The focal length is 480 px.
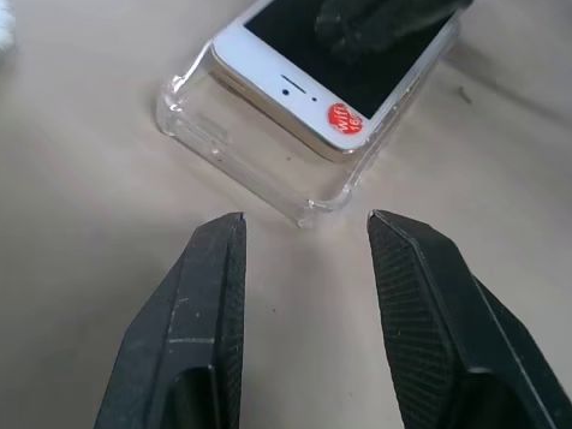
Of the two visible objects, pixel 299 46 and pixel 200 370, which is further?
pixel 299 46

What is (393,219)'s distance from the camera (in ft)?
0.366

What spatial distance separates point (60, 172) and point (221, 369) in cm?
7.7

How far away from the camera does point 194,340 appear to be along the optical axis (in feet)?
0.203

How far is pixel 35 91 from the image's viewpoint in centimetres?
12.1

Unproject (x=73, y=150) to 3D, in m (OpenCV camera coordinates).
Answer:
(-0.054, -0.016, 0.117)

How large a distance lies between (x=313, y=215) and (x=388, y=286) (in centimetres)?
3.9

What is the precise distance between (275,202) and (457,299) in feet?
0.226

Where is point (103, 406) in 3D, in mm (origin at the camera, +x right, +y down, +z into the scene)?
(-23, 24, 58)

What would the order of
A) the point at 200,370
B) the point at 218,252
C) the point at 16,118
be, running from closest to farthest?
the point at 200,370 → the point at 218,252 → the point at 16,118

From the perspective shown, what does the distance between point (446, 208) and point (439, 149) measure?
23 millimetres

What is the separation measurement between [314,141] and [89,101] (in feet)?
0.206

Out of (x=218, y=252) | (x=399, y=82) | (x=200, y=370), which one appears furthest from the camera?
(x=399, y=82)

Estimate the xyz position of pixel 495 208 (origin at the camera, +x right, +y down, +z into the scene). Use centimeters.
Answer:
(6.5, -0.2, 15.0)

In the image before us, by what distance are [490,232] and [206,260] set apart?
0.319ft

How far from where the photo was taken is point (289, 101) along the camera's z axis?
5.31 inches

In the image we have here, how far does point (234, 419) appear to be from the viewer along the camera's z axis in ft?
0.230

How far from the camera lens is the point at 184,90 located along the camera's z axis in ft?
0.445

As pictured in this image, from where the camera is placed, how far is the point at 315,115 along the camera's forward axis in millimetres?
136

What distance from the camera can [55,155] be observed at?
11.5 cm

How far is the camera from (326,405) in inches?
3.42

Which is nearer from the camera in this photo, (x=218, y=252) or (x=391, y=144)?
(x=218, y=252)

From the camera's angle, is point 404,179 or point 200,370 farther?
point 404,179
